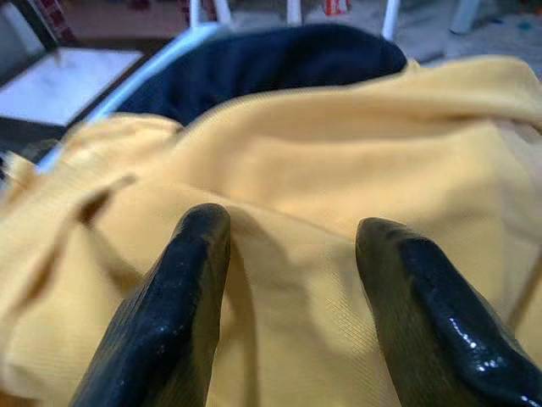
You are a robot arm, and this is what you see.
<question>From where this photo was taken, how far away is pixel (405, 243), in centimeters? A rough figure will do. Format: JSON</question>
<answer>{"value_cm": 8}</answer>
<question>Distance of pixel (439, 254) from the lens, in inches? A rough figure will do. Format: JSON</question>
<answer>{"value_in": 3}</answer>
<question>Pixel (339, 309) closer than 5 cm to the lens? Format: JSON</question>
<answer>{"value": false}</answer>
